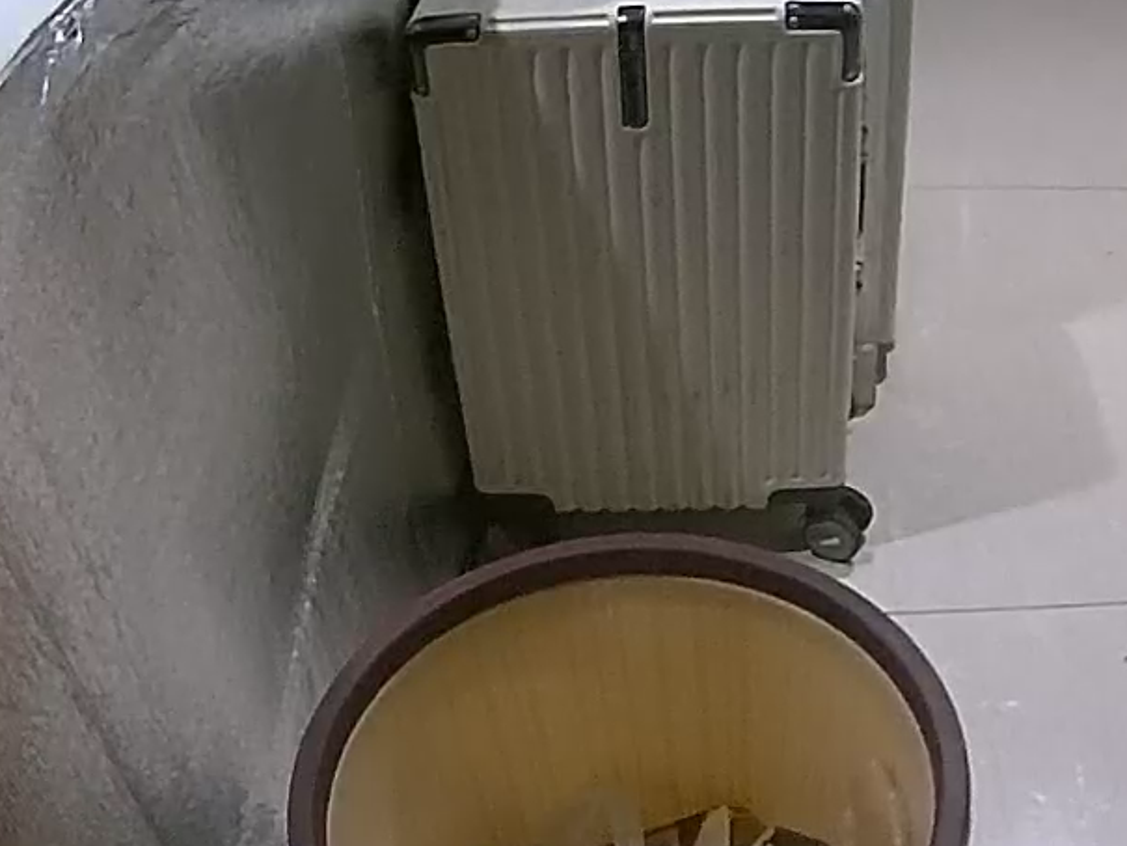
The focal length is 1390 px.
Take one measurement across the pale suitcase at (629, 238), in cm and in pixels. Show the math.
Physical size ≈ 33.4 cm
Endpoints: (436, 240), (859, 236)
Size in the image = sqrt((859 - 436)^2 + (240 - 236)^2) = 423 px
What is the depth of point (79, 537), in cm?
46.8
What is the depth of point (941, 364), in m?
1.513
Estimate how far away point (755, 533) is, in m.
1.302
